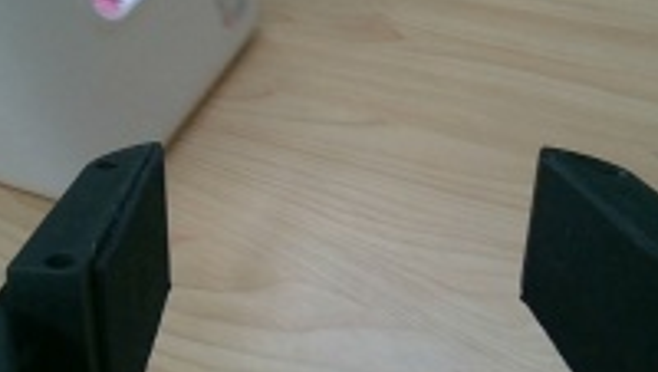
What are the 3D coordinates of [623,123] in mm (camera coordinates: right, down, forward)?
(131, -28, 325)

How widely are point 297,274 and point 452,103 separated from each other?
0.383ft

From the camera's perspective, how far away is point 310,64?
0.384 metres

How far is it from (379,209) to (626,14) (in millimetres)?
172

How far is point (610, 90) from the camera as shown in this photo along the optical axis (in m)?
0.340

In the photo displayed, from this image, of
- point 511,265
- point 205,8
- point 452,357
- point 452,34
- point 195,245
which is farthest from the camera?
point 452,34

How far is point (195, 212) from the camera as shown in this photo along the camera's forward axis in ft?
1.074

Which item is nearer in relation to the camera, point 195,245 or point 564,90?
point 195,245

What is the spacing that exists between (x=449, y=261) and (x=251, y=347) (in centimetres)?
8.5

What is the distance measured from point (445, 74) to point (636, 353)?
294 mm

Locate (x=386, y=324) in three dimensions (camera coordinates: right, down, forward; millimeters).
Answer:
(22, 53, 276)

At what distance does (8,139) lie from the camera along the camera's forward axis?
30.3 centimetres

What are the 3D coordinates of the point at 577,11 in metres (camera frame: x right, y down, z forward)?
(0.129, -0.091, 0.379)

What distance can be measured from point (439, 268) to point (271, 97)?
0.446ft

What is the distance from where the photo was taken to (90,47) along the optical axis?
277 mm

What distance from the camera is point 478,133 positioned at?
334 millimetres

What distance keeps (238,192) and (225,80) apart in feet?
0.272

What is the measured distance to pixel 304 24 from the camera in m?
0.408

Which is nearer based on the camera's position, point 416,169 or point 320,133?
point 416,169

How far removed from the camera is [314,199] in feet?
1.056

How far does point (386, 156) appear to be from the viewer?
13.08 inches

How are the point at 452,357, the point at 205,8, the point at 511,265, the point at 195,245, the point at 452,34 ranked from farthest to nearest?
the point at 452,34 > the point at 205,8 > the point at 195,245 > the point at 511,265 > the point at 452,357
